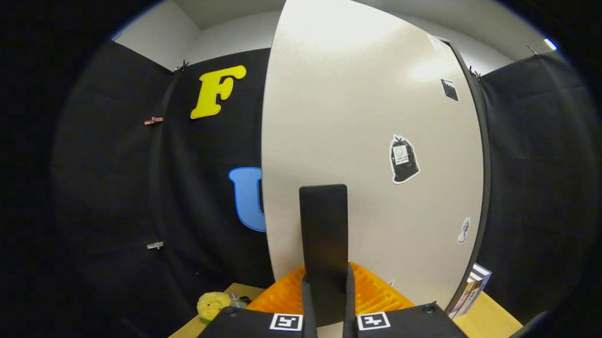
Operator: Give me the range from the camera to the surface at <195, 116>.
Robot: approx. 28.3 inches
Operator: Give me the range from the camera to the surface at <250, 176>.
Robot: approx. 25.9 inches
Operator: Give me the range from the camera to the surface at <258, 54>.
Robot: approx. 28.1 inches
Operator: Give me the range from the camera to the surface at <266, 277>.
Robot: approx. 26.1 inches
